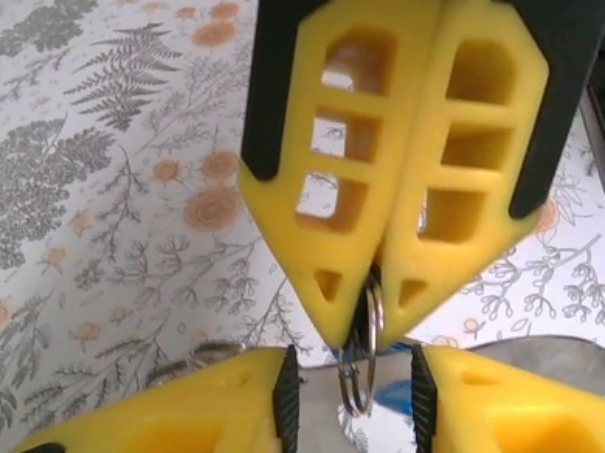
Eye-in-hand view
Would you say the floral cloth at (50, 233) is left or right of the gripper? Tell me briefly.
Should be left.
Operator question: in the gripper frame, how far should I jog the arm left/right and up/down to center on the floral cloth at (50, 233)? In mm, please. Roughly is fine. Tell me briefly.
Shift 200 mm left and 153 mm down.
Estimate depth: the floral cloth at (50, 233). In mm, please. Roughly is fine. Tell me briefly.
Looks like 404 mm.
